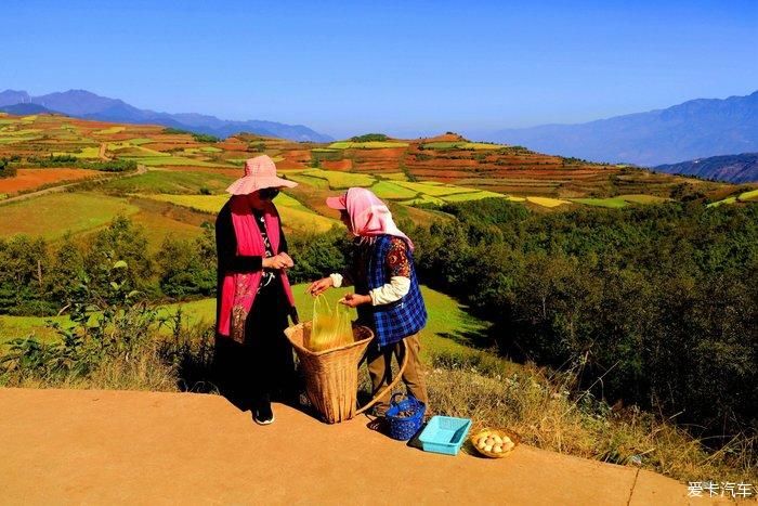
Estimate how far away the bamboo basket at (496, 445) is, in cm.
344.5
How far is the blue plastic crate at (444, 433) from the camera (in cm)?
353.9
